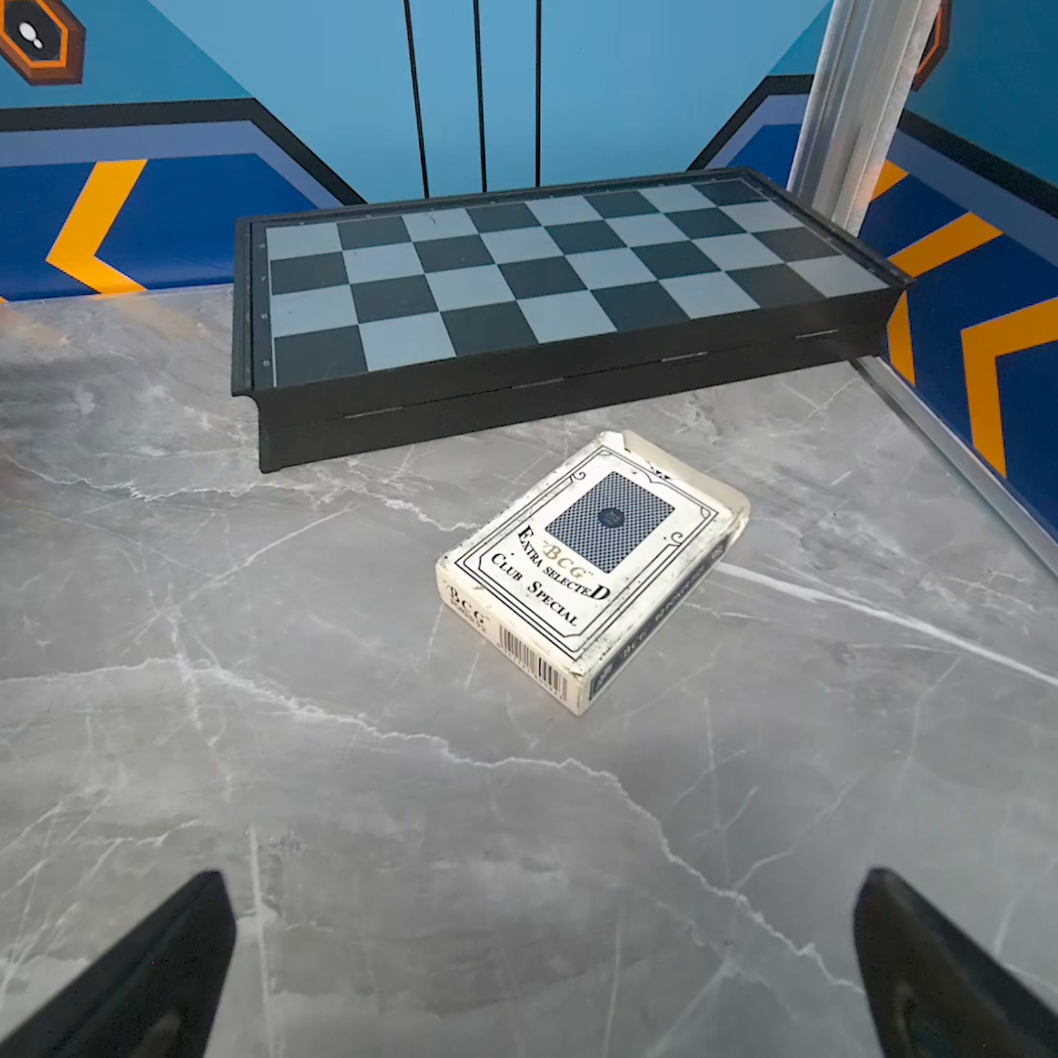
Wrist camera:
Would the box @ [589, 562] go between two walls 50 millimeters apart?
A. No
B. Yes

A

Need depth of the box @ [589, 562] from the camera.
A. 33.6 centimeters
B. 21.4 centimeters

B

